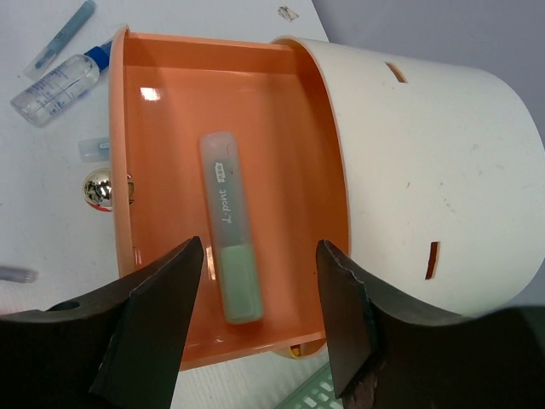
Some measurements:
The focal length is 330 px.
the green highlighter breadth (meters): 0.022
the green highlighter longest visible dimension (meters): 0.115
